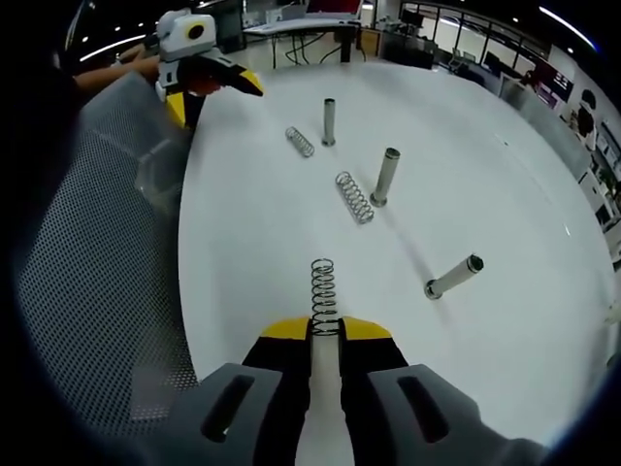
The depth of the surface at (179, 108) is 16 centimeters.
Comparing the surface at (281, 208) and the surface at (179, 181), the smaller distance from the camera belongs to the surface at (281, 208).
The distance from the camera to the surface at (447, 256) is 15 centimeters.
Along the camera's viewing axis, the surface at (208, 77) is 21 centimeters out.
